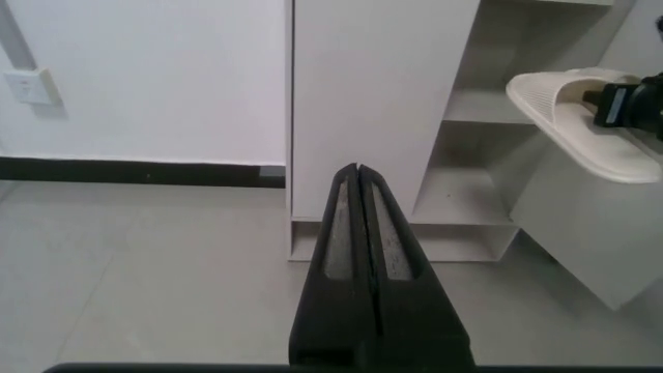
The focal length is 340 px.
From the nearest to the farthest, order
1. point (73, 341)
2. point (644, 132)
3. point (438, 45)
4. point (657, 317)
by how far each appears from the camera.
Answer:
point (644, 132) → point (438, 45) → point (73, 341) → point (657, 317)

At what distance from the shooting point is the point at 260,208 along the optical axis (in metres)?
0.733

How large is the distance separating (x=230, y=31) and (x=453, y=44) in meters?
0.385

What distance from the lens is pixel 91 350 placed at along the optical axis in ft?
1.651

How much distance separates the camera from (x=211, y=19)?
0.574 m

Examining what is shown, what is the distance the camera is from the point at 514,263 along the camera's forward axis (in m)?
0.696

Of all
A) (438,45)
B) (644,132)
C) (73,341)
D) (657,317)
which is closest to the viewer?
(644,132)

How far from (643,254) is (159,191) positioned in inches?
33.12

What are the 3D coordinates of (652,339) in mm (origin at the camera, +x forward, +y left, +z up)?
(593, -577, -268)

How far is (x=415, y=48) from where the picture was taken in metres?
0.397

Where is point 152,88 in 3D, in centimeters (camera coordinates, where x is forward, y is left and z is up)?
(64.0, 33.4, 19.2)

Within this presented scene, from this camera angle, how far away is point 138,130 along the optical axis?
0.690 meters

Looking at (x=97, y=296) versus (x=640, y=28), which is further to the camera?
(x=97, y=296)

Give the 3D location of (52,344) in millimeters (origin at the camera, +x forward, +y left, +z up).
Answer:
(506, 416, -235)

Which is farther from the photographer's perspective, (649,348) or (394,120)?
(649,348)

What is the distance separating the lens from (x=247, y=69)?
628 millimetres

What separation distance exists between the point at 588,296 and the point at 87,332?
894 mm

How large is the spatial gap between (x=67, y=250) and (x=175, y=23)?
18.06 inches

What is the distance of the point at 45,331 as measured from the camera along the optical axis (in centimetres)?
51.9

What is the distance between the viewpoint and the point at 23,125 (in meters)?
0.670

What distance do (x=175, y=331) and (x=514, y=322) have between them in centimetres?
57.8

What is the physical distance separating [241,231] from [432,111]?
1.437 feet

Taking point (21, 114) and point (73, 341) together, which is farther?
point (21, 114)
